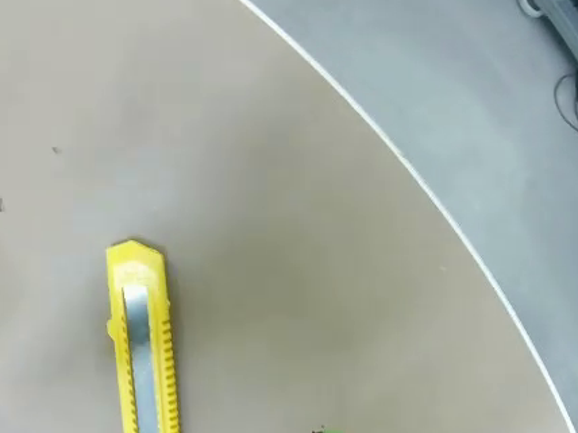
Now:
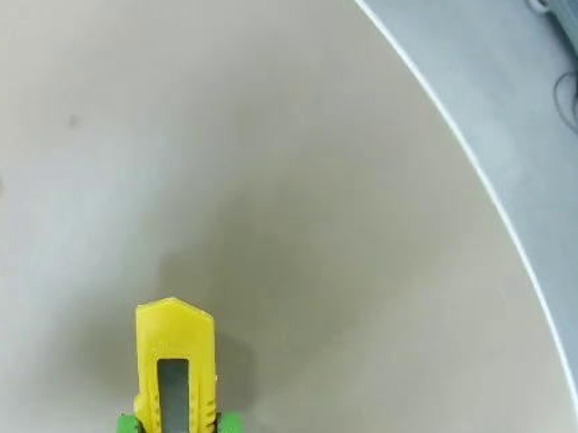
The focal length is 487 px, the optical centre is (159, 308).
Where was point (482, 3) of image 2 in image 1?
[475, 13]
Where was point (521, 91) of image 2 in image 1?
[521, 97]
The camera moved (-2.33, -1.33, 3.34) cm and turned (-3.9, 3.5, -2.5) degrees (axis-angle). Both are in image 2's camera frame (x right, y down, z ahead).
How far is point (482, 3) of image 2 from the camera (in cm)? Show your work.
Same point in image 1: (475, 13)
Lens distortion: too large to triangulate
Depth by eye ≈ 77.5 cm
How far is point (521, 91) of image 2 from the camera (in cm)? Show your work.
Same point in image 1: (521, 97)
Lens distortion: too large to triangulate
Depth by eye ≈ 84.3 cm
